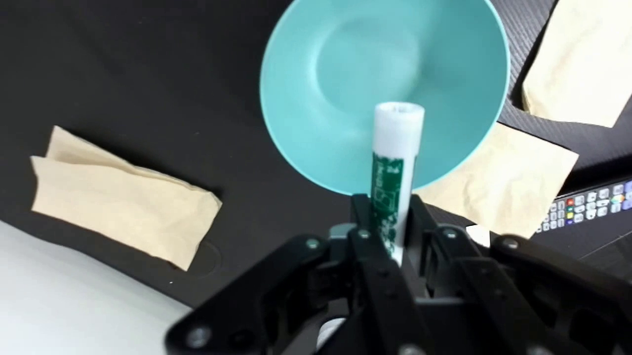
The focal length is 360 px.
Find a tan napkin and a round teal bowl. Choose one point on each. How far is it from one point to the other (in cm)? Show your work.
Tan napkin: pixel (115, 197), depth ≈ 35.9 cm
Round teal bowl: pixel (361, 53), depth ≈ 29.7 cm
Offset across the image ≈ 26.6 cm
Depth offset = 35.9 − 29.7 = 6.2 cm
Straight-line distance = √(offset across the image² + depth offset²) = √(26.6² + 6.2²) = 27.3 cm
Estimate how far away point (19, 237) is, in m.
0.40
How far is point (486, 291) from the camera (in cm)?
9.0
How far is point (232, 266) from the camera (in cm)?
43.3
